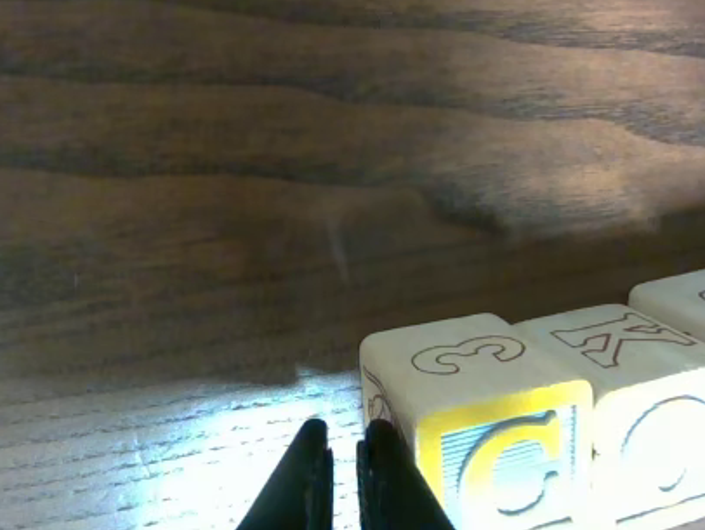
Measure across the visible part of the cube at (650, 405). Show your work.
True size ~ 4.0 cm
Endpoints: (616, 304), (690, 519)
Apparent size = sqrt((690 - 616)**2 + (519 - 304)**2) = 227 px
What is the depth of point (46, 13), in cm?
8.4
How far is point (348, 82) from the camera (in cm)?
9.7
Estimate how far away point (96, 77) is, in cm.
8.8
